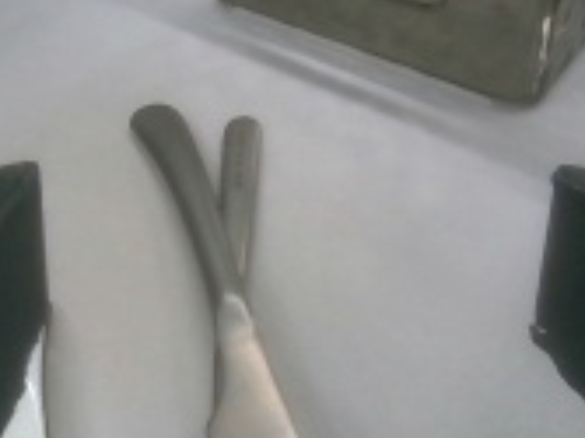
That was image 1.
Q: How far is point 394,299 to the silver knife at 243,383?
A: Roughly 2.1 inches.
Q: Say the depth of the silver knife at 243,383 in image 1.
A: About 7.7 inches.
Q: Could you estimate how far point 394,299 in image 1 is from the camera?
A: Maybe 8.8 inches.
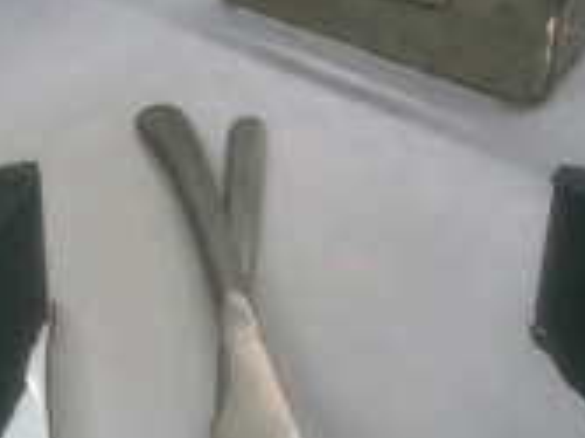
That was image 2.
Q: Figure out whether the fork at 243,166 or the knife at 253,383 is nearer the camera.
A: The knife.
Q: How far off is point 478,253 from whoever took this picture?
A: About 9.2 inches.
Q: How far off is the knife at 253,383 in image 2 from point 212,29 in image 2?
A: Close to 7.0 inches.
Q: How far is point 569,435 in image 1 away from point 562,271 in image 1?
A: My estimate is 4.3 inches.
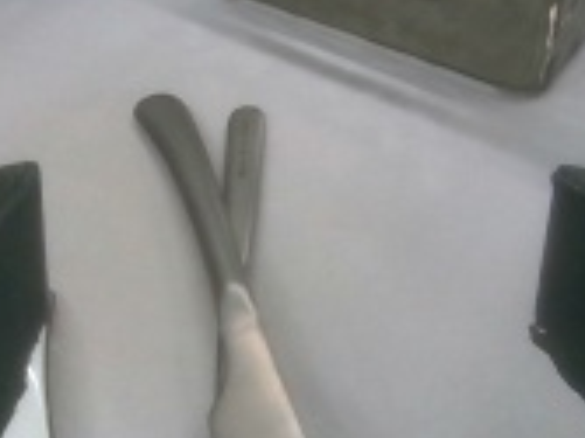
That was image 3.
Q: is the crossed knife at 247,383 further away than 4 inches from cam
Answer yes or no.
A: yes
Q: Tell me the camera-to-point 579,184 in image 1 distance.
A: Somewhere near 3.9 inches.
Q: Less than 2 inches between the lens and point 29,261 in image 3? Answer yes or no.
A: no
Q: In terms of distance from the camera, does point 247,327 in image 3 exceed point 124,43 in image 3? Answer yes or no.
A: no
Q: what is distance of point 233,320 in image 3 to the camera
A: It's about 8.1 inches away.
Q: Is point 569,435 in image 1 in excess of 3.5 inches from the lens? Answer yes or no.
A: yes
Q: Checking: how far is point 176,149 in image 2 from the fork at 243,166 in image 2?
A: About 1.0 inches.
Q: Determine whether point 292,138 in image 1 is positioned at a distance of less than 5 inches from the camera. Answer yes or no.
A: no
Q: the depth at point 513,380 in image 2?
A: Estimated at 8.1 inches.
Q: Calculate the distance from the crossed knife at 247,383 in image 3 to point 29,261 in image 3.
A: 4.4 inches
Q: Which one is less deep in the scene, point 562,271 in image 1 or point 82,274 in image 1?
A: Point 562,271 in image 1 is closer to the camera.
